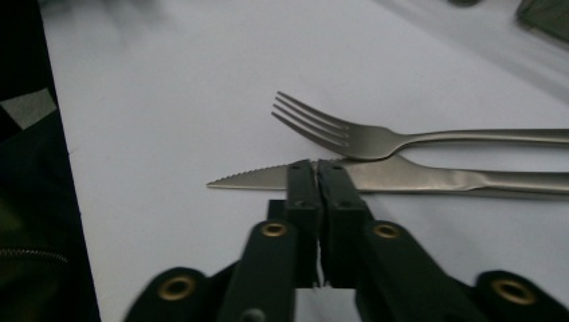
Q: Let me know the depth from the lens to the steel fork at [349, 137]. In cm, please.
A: 14.9 centimetres
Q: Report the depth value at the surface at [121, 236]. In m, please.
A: 0.147 metres
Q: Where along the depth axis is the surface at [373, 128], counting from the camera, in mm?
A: 149 millimetres
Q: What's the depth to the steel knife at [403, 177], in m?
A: 0.133 metres
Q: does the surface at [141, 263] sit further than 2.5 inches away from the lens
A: yes
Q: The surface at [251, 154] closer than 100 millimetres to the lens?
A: no
